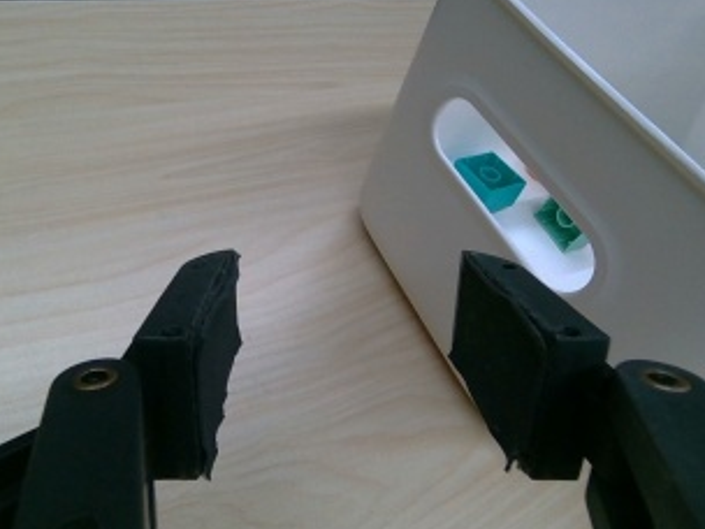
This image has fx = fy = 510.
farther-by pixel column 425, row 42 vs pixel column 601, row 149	5.3 cm
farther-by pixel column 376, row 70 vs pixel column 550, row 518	15.6 cm
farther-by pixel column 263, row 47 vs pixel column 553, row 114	20.0 cm
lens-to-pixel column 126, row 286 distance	22.9 cm
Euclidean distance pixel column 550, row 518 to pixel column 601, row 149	16.6 cm
